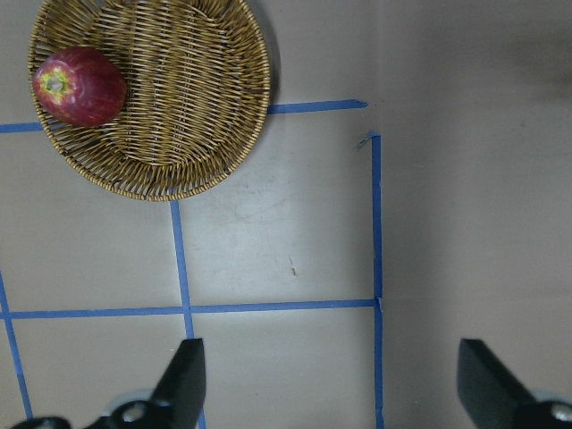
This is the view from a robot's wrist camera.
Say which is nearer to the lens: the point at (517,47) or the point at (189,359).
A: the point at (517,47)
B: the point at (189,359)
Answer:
B
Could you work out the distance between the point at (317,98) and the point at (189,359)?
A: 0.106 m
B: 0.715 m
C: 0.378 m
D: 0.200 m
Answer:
C
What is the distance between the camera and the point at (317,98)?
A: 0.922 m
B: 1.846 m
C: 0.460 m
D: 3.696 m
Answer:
C
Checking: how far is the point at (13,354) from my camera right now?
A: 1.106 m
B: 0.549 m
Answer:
B
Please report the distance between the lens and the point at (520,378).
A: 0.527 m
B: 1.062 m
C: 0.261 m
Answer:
A
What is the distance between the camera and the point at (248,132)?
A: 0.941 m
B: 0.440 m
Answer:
B
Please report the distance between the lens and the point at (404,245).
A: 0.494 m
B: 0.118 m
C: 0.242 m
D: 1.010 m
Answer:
A
